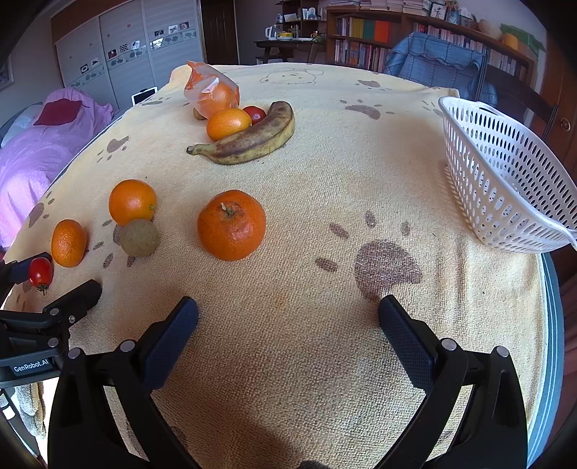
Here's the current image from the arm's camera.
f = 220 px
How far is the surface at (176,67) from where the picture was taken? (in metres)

2.347 m

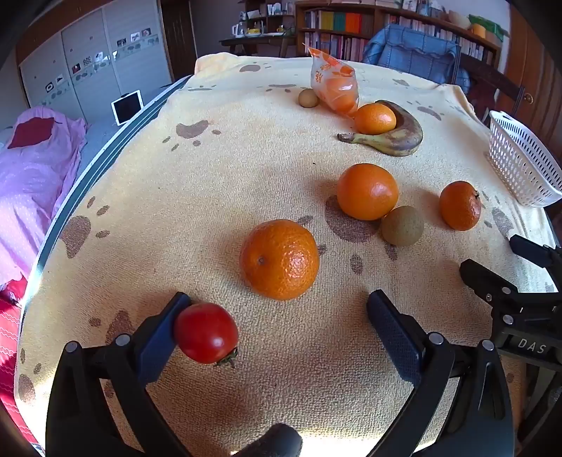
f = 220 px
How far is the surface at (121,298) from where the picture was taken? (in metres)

0.108 m

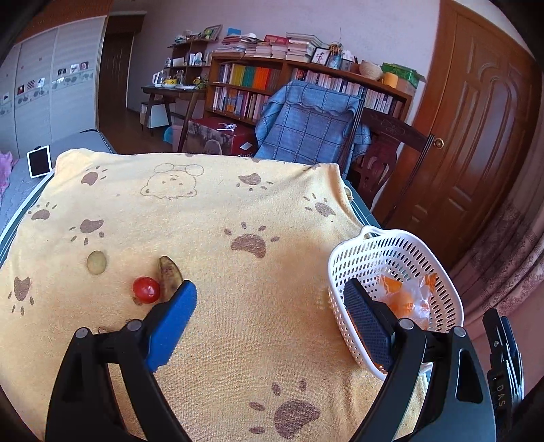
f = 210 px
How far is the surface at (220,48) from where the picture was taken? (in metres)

1.301 m

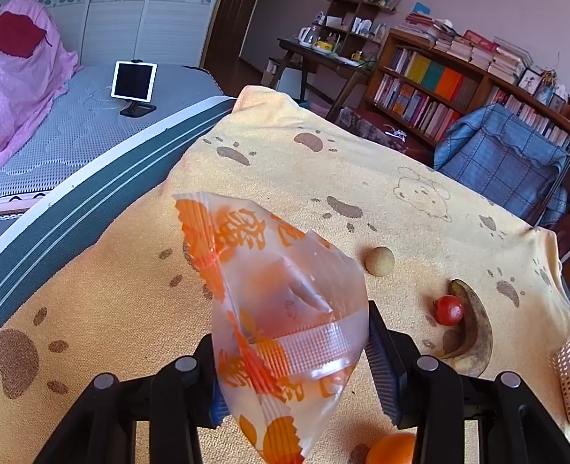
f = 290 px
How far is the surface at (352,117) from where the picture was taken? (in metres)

1.561 m

